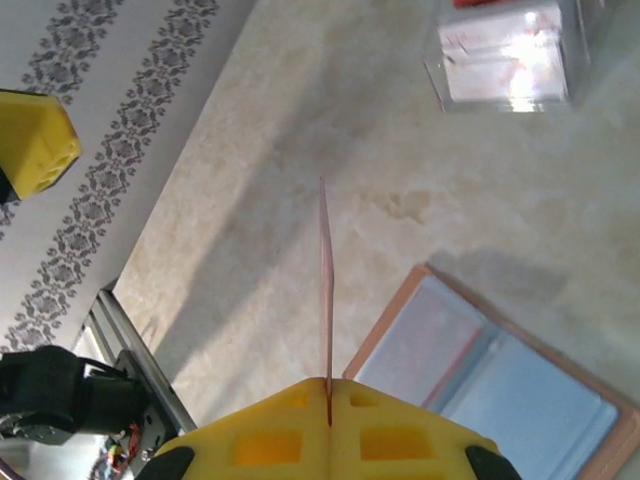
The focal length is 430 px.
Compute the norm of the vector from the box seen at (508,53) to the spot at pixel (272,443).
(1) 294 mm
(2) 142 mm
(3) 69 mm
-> (1)
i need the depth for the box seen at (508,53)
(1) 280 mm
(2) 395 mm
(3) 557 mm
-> (1)
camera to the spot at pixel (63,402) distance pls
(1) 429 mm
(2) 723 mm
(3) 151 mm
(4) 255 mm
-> (1)
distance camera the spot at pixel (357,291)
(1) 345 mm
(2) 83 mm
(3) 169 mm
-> (1)
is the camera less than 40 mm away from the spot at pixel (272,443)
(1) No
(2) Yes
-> (1)
